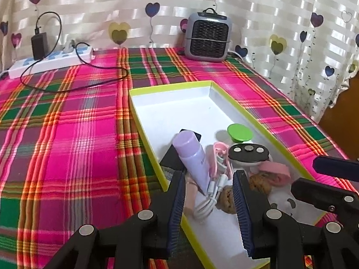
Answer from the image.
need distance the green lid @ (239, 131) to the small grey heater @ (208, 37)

13.1 in

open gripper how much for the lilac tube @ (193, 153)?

0.9 in

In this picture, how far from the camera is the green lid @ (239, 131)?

9.8 in

